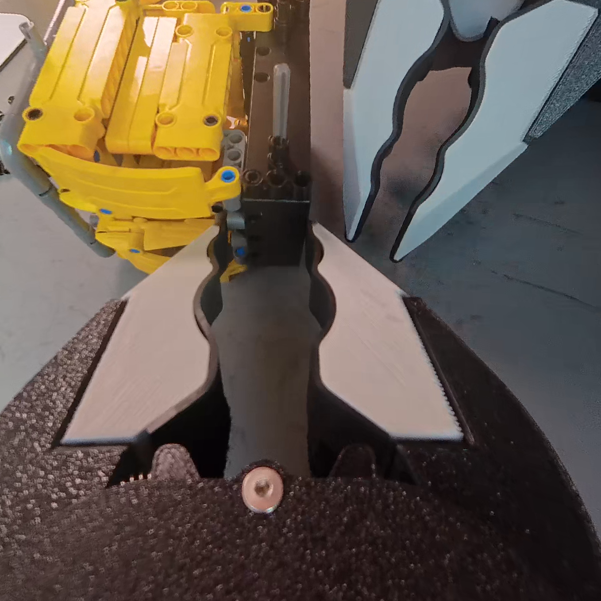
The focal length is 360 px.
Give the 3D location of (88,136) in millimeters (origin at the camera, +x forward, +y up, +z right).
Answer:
(106, 54, -70)

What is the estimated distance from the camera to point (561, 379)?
0.164 metres

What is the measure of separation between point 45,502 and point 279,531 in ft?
0.118

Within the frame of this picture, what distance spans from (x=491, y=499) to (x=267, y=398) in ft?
0.373

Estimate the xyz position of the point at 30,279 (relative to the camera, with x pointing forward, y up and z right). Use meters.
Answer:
(0.189, 0.013, -0.153)

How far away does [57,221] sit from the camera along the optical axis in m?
0.203

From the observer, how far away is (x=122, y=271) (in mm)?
189

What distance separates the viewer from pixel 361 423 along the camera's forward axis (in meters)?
0.070

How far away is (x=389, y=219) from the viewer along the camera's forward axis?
19.5cm

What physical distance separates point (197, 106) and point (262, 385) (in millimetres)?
119

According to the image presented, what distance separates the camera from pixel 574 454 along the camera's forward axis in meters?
0.154

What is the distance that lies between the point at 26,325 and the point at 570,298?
0.884ft

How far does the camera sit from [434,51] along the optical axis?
126 millimetres

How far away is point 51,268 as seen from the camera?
191 millimetres

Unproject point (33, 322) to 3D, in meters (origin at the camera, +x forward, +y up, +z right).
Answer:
(0.181, -0.011, -0.142)

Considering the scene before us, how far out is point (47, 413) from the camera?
0.065 metres

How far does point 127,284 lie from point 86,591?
0.164 metres
